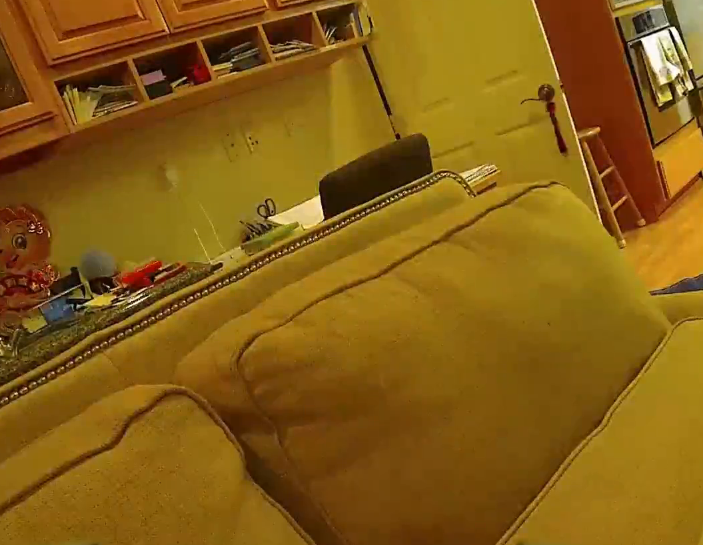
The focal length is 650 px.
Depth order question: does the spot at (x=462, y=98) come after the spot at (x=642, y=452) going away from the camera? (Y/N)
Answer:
Y
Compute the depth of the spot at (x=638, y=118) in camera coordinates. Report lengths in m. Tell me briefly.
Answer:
It's roughly 3.40 meters from the lens.
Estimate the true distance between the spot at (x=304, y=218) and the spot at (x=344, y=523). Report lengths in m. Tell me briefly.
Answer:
Estimated: 1.84 meters.
